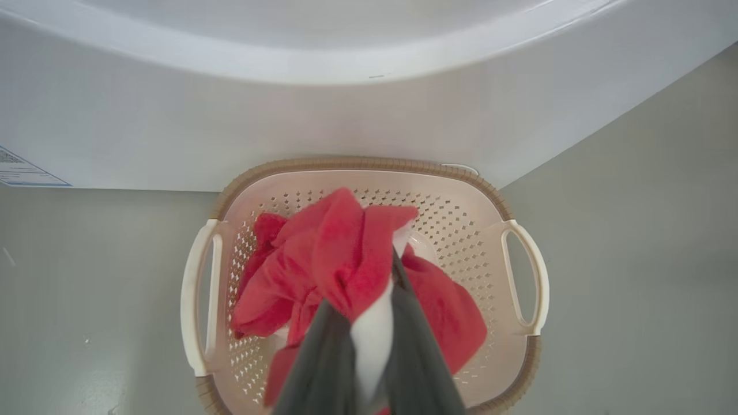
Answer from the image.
Point (87, 120) sits deeper in the scene than point (153, 61), by 41 millimetres.
Looking at point (429, 116) and point (169, 240), what sits nearer the lens is point (429, 116).
In this photo, of point (397, 165) and point (101, 114), the one closer to the camera is point (101, 114).
Relative to the camera, point (553, 95) sits at a depth of 234 millimetres.
Going straight from point (397, 165) to point (169, 240) covers 301 millimetres.
